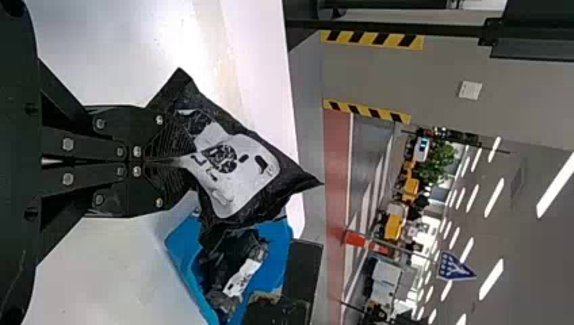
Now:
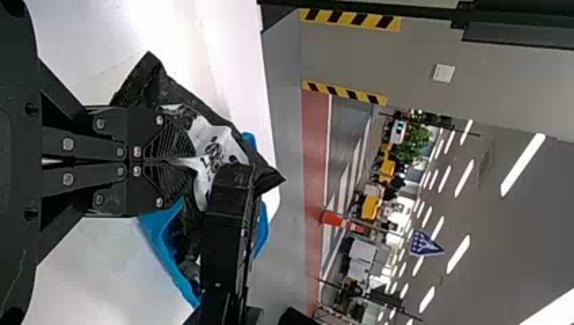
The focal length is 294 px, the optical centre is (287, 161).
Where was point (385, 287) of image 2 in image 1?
[411, 312]
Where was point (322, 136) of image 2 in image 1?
[344, 154]
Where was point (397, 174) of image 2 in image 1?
[421, 192]
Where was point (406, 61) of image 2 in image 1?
[430, 79]
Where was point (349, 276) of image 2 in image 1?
[373, 299]
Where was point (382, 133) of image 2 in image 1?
[404, 150]
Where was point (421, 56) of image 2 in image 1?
[446, 73]
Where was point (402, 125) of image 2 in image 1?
[426, 142]
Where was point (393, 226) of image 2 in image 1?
[418, 247]
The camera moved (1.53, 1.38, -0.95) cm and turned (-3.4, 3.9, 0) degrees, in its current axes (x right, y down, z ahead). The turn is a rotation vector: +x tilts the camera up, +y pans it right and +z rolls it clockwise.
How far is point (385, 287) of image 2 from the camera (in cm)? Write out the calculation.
In image 1: (411, 312)
Lens distortion: small
Corrected for the turn = (411, 312) rotated by (3.4, -3.9, 0) degrees = (385, 287)
Shift in x = 385 − 385 = 0 px, too small to triangulate
Depth by eye ≈ 744.0 cm
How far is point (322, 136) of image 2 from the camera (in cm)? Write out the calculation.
In image 1: (344, 154)
Lens distortion: small
Corrected for the turn = (344, 154) rotated by (3.4, -3.9, 0) degrees = (324, 137)
Shift in x = 324 − 322 = 2 px, too small to triangulate
Depth by eye ≈ 390.6 cm
